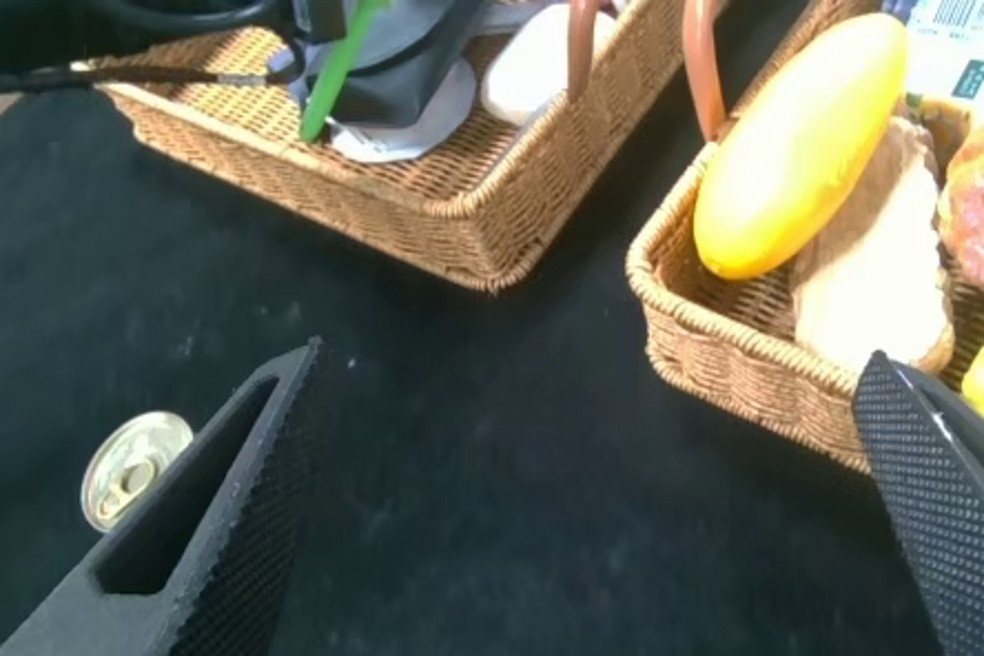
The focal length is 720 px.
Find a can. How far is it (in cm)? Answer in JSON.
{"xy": [134, 468], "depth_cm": 36.6}
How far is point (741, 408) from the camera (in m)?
0.325
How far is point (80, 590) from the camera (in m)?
0.075
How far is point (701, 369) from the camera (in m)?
0.321
